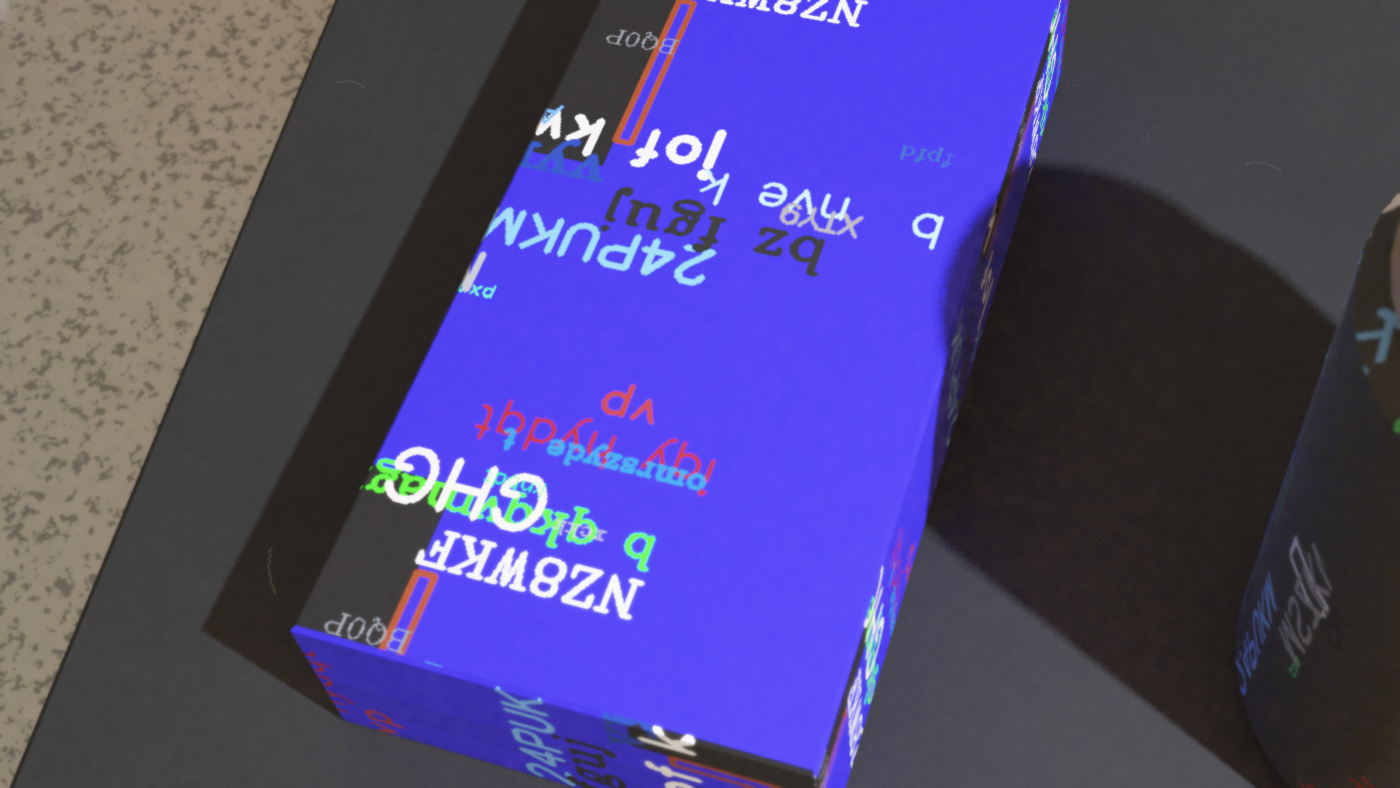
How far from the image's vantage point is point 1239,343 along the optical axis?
354 mm

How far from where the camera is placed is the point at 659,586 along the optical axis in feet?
0.965

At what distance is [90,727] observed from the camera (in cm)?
33.0

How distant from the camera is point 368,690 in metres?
0.308

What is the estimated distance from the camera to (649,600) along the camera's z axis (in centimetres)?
29.3

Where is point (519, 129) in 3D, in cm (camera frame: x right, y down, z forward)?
(-3.9, -5.7, 40.0)

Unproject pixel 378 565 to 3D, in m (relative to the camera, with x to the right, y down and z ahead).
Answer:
(-0.052, 0.028, 0.301)

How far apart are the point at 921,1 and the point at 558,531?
132 millimetres

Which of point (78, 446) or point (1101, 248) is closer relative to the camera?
point (1101, 248)

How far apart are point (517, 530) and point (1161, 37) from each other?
0.189 metres

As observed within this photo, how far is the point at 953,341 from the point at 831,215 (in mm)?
34

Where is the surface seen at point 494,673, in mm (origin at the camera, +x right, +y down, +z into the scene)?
(-32, 43, 288)

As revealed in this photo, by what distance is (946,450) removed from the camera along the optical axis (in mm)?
345

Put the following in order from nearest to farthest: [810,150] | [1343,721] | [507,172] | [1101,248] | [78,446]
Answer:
[1343,721]
[810,150]
[1101,248]
[507,172]
[78,446]

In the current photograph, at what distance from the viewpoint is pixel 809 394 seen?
312 mm

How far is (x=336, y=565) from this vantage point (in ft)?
0.989

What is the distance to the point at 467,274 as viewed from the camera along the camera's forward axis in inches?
13.08

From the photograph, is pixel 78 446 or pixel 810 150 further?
pixel 78 446

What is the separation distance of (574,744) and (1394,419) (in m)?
0.138

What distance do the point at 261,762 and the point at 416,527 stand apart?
0.182 feet

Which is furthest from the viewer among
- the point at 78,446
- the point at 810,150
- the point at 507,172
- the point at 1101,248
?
the point at 78,446

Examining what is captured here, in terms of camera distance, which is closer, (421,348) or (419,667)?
(419,667)

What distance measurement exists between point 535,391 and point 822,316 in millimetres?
51
